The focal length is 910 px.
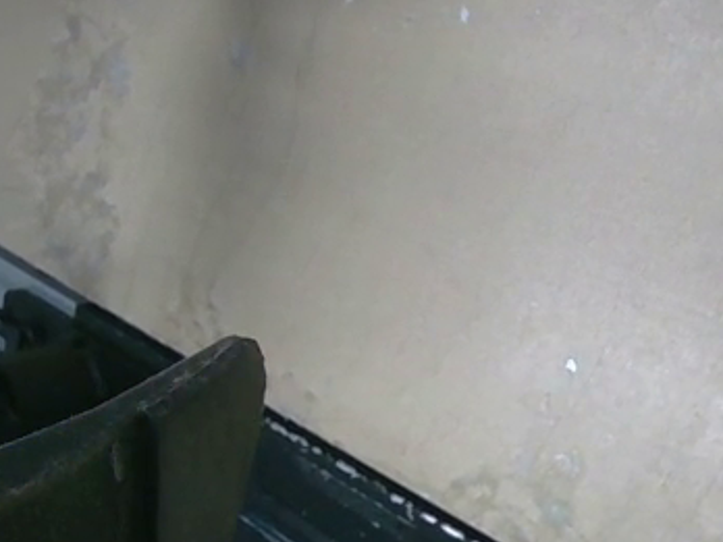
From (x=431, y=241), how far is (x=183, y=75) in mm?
199

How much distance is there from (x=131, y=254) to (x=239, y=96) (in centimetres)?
13.8

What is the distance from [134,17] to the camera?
0.567 meters

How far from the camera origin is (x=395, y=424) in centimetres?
45.9

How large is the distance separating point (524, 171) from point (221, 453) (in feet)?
0.925

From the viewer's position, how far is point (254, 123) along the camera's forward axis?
1.665 feet

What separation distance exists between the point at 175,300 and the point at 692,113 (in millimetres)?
339

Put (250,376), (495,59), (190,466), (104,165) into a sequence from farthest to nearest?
(104,165), (495,59), (250,376), (190,466)

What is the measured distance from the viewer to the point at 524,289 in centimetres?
39.9

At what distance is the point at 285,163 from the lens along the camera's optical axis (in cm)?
49.4

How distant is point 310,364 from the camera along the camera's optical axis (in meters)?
0.495

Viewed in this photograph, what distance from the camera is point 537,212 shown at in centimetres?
39.1

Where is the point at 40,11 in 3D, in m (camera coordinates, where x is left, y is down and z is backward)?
(0.204, -0.169, -0.633)

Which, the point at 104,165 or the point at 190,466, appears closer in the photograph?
the point at 190,466

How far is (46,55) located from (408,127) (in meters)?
0.307

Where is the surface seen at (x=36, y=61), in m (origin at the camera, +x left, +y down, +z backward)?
(0.209, -0.139, -0.641)

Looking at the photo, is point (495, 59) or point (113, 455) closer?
point (113, 455)

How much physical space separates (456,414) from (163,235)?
23.0 centimetres

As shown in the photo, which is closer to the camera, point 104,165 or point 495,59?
point 495,59

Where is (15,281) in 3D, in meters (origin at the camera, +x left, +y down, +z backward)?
(0.233, 0.007, -0.676)

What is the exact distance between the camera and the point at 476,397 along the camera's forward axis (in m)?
0.423

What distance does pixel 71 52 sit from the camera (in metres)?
0.614

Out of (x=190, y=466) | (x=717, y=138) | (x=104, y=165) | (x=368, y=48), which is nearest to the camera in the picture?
(x=190, y=466)
